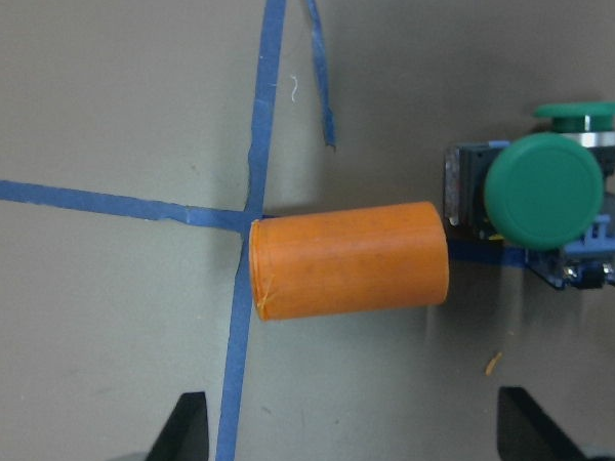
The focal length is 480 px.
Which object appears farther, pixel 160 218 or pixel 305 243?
pixel 160 218

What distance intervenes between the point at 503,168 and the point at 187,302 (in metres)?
0.163

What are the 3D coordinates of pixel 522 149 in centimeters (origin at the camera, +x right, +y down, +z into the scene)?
(7.0, -2.7, 15.4)

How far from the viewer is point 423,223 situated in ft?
0.643

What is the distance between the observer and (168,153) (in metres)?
0.232

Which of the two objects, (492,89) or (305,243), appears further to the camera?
(492,89)

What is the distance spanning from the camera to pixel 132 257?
0.785ft

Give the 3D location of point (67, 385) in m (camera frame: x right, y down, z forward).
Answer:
(-0.126, 0.081, 0.250)

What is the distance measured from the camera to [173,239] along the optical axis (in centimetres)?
23.7

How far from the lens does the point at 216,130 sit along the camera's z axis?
0.230 meters

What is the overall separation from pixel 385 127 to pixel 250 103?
6.6cm

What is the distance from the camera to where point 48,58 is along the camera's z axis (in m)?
0.227

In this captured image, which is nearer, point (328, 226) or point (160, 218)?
point (328, 226)

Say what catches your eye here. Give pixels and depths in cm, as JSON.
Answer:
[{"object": "plain orange cylinder", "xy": [350, 260], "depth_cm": 19.3}]

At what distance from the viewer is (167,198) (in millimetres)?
235

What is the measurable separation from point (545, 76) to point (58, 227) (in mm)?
247

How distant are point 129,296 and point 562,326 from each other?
0.219m

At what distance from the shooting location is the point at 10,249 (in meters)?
0.240
